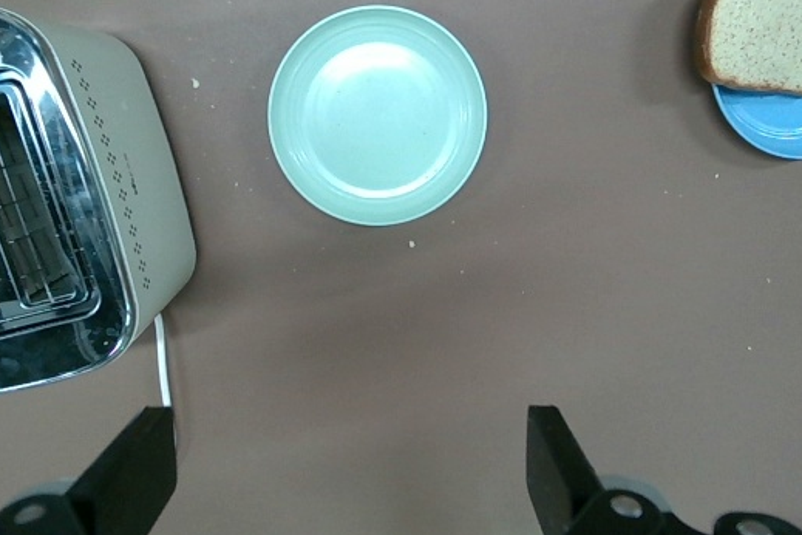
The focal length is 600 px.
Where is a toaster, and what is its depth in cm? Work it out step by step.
Location: (40, 116)
Endpoints: (43, 22), (43, 384)
Span in pixels = 384 - 22 = 362 px
Real span ~ 24.2 cm
Distance = focal length * real span / span in pixels = 600 * 24.2 / 362 = 40.1 cm
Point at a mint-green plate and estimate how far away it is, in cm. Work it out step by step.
Location: (377, 93)
Endpoints: (377, 6), (377, 224)
Span in pixels = 224 - 6 = 218 px
Real span ~ 19.9 cm
Distance = focal length * real span / span in pixels = 600 * 19.9 / 218 = 54.8 cm
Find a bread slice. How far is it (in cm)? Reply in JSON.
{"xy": [765, 16], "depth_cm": 53.3}
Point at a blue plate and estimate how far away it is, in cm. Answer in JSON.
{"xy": [790, 127], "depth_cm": 58.1}
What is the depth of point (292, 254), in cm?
58.5
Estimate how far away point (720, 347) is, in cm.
62.8
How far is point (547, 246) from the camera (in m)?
0.599
